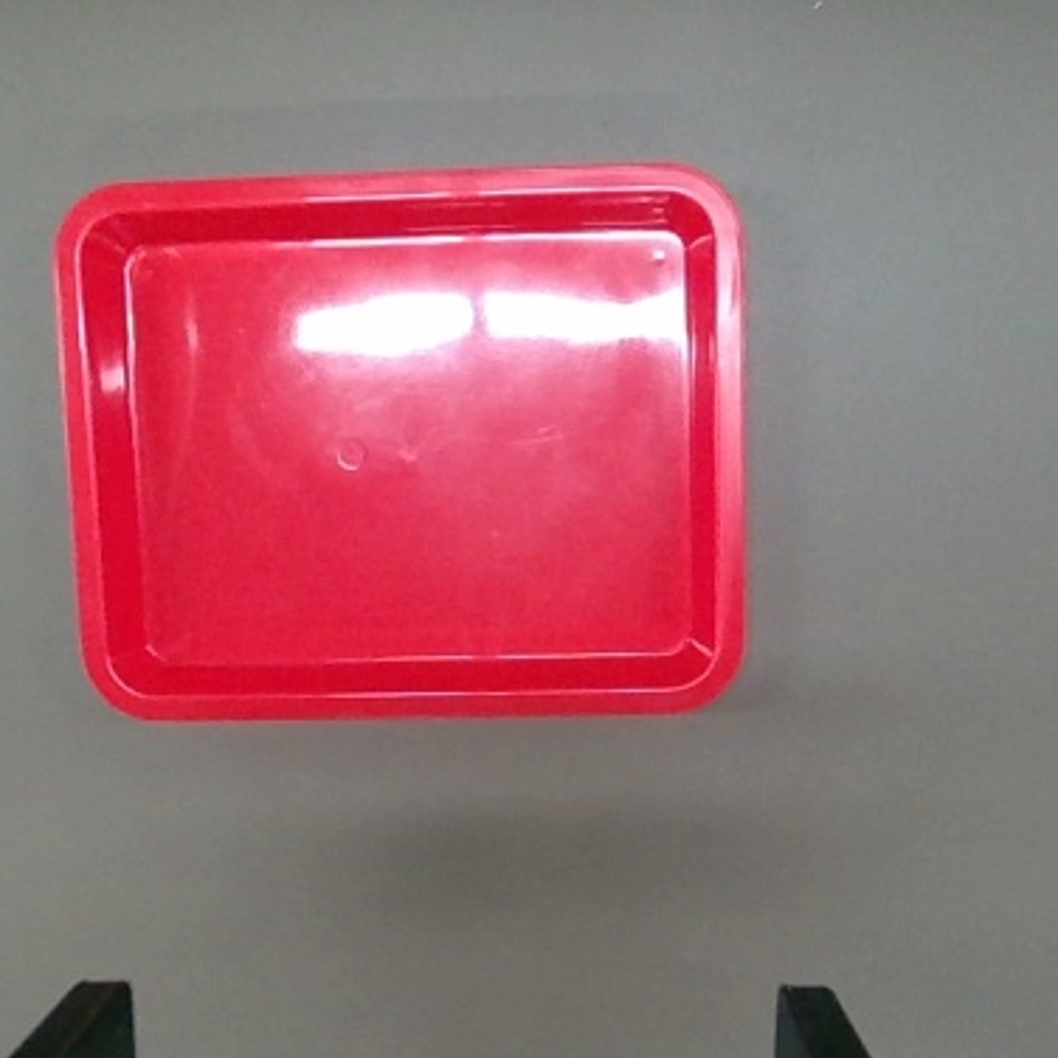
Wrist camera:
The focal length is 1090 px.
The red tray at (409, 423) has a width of 32.9 cm.
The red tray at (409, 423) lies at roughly 55.5 cm from the camera.
